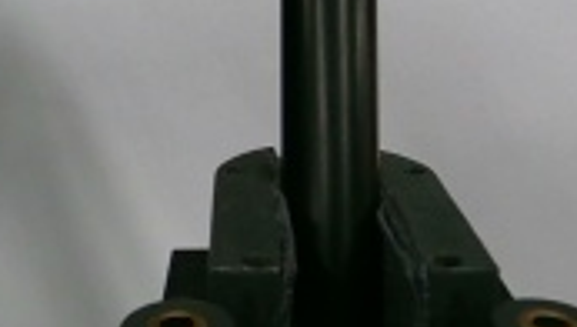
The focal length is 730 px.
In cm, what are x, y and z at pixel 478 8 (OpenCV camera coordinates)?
(8.4, -6.9, 32.6)

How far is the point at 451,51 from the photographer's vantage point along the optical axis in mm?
304

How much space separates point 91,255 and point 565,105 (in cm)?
18.9

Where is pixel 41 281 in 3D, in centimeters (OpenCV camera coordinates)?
(-7.4, 3.5, 21.3)

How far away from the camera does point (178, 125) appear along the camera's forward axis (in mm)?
262

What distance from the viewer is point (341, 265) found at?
0.083 m

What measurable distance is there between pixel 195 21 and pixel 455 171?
0.124 metres

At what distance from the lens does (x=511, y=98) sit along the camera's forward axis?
0.943ft

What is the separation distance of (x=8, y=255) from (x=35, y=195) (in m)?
0.024

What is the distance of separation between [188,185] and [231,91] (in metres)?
0.049

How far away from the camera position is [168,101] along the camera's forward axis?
26.9cm

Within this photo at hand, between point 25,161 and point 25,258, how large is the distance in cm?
4.0

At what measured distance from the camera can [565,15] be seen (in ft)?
1.080

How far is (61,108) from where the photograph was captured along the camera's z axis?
261 mm

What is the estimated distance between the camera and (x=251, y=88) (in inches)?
10.94

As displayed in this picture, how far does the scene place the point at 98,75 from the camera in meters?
0.276

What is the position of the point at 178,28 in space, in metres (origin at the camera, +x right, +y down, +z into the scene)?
(-0.046, -0.056, 0.298)
